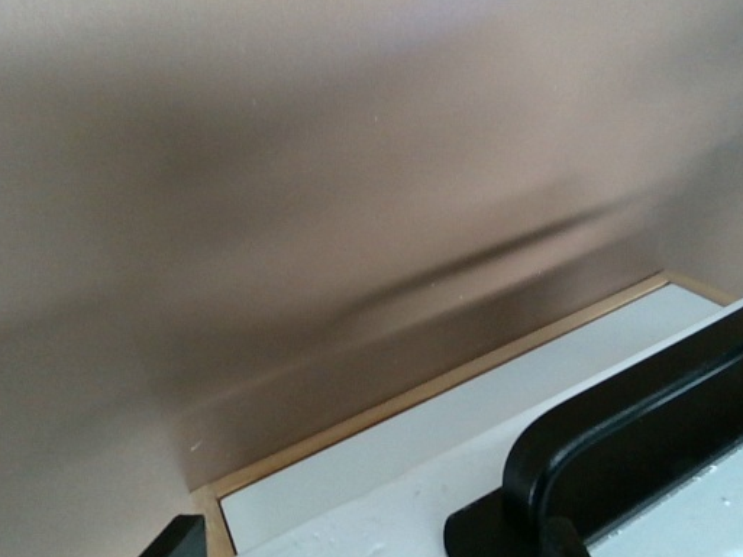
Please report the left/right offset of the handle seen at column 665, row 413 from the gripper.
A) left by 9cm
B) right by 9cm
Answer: B
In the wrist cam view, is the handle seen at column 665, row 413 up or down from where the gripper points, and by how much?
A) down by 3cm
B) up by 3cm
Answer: B
